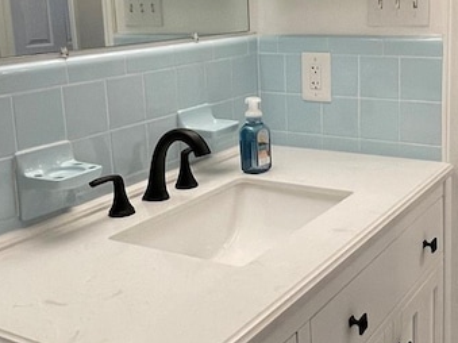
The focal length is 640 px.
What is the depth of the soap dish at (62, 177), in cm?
112.9
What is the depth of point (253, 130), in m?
1.50
